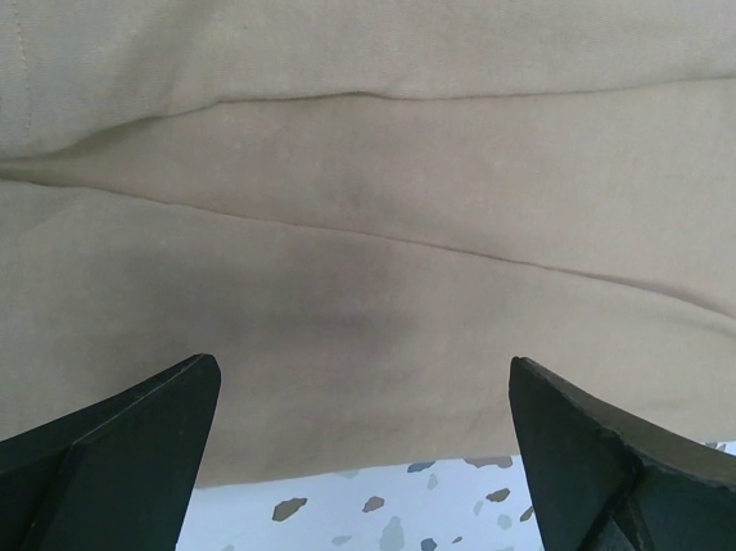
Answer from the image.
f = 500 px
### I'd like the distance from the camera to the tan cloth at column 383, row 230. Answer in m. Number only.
0.187

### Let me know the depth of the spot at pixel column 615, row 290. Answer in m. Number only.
0.229

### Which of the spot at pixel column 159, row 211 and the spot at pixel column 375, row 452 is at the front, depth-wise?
spot at pixel column 159, row 211

